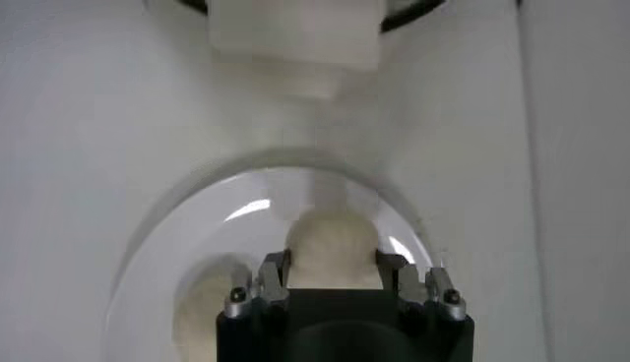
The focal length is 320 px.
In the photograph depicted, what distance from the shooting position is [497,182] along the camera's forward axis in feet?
1.31

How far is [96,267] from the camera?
31.6 cm

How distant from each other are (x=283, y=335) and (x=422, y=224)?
28.1 centimetres

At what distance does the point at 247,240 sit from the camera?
33.6 cm

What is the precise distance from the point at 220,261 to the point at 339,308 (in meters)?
0.21

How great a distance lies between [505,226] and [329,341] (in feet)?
1.16

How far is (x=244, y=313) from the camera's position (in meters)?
0.14

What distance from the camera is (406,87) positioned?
38.9 centimetres

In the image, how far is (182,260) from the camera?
1.056ft

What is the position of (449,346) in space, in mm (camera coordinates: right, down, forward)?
(53, 67, 131)

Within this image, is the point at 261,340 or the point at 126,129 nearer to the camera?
the point at 261,340

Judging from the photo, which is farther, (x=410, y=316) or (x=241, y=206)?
(x=241, y=206)

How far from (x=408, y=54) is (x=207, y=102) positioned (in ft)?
0.80

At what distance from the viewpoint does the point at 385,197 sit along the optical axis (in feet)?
1.22

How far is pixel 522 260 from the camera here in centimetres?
39.7

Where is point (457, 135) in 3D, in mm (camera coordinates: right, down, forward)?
(171, -58, 396)
